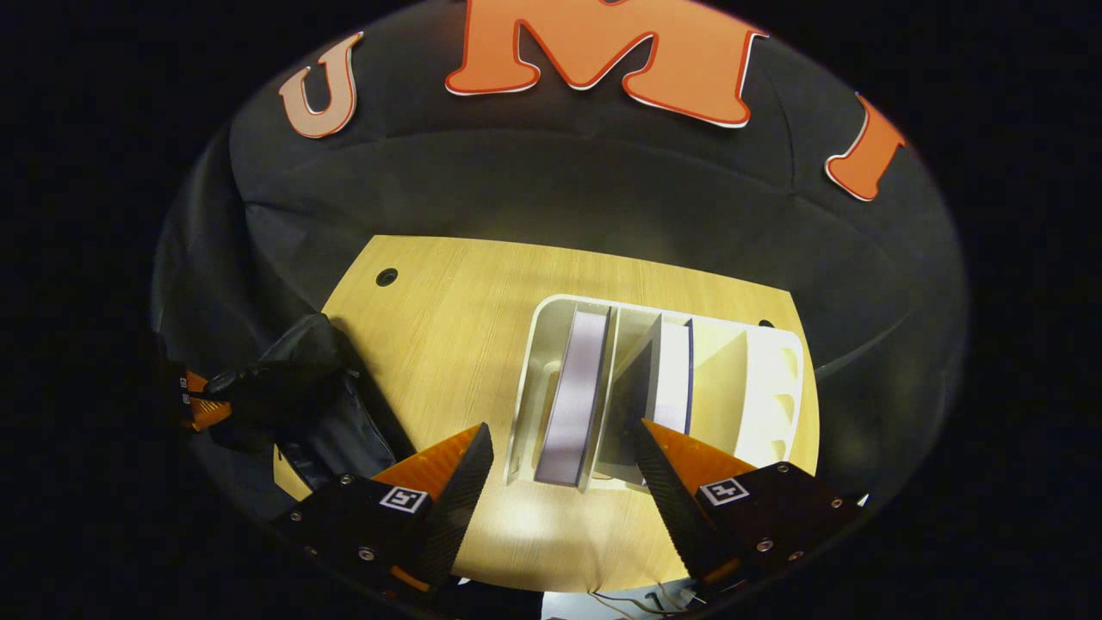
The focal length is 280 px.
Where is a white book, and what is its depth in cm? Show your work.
Position in the image: (579, 377)
Edge pixels: (555, 392), (596, 403)
Span in pixels = √((596 − 555)² + (403 − 392)²) = 42 px
Real span ≈ 2.9 cm
Distance = focal length × real span ÷ span in pixels = 280 × 2.9 ÷ 42 = 19.3 cm
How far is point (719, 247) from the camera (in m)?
0.434
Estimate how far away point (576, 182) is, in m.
0.361
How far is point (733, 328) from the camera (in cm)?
27.5
